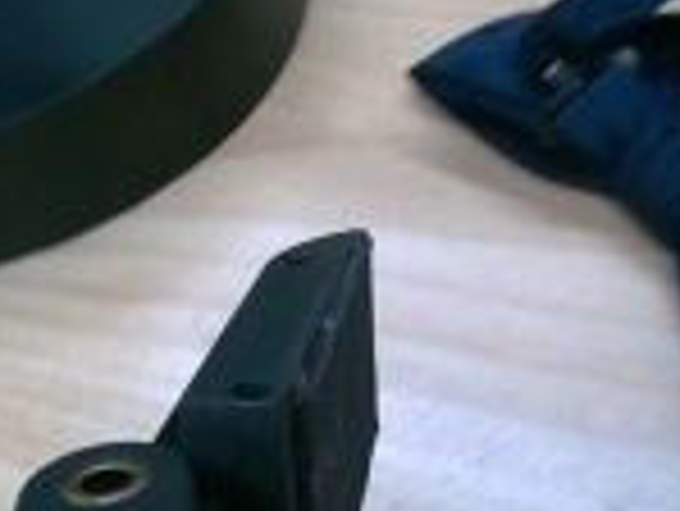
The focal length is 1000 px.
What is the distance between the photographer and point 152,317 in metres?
0.181

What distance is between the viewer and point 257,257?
185mm

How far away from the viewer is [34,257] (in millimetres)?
195

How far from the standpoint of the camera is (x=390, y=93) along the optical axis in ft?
0.676

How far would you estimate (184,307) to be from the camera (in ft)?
0.594

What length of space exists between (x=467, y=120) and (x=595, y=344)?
0.178ft

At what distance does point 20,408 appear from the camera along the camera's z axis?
17.4cm

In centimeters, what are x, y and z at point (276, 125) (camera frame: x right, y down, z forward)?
(-1.2, -2.6, 20.6)

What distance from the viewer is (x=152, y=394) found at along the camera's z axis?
0.171 metres

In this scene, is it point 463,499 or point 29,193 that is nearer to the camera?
point 463,499

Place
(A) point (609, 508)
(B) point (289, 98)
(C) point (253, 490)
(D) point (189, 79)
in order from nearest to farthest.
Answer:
(C) point (253, 490), (A) point (609, 508), (D) point (189, 79), (B) point (289, 98)

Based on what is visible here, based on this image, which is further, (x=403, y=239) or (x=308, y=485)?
(x=403, y=239)

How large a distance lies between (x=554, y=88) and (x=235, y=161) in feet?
0.214

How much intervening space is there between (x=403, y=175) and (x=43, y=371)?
0.238 feet

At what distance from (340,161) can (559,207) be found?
0.145 ft

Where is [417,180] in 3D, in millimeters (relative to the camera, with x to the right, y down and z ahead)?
(15, -14, 190)

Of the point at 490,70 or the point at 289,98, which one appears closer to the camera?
the point at 490,70

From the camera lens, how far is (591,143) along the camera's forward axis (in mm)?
167

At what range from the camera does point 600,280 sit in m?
0.169

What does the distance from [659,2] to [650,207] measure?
0.127 ft

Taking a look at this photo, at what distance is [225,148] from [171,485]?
142 millimetres

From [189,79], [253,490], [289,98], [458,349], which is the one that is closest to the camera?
[253,490]

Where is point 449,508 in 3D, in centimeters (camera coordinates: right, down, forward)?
(1.7, 3.8, 14.9)
